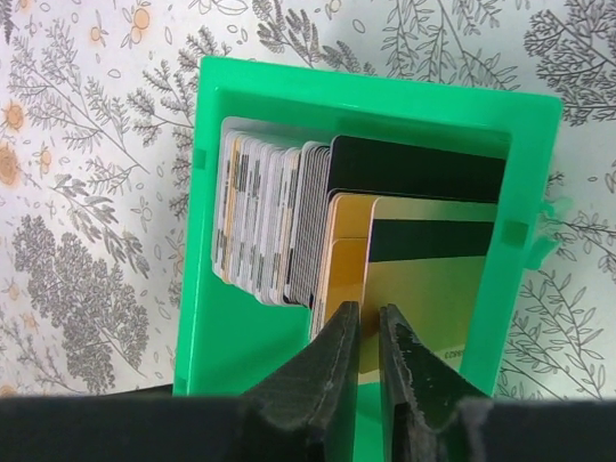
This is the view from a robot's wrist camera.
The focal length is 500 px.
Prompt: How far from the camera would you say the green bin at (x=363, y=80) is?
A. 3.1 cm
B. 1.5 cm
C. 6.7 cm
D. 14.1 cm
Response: D

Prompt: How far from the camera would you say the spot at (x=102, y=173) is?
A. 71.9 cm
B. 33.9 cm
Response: B

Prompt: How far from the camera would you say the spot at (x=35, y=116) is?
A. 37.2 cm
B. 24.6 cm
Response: A

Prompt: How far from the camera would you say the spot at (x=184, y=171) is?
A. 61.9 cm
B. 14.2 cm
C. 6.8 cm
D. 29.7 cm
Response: D

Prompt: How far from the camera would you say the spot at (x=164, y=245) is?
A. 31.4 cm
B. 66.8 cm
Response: A

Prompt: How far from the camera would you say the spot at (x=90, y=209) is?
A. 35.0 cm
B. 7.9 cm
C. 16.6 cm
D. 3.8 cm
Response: A

